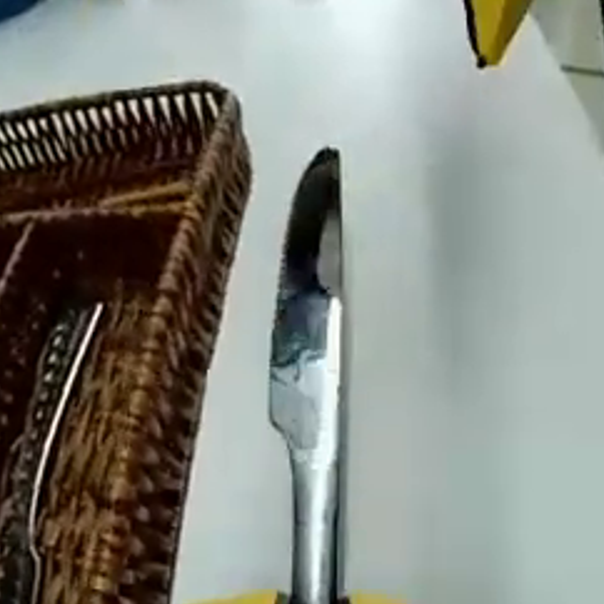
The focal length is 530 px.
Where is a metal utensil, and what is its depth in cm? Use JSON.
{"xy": [313, 313], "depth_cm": 14.1}
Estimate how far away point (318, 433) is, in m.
0.127
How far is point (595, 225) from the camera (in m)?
0.251
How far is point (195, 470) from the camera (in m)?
0.197
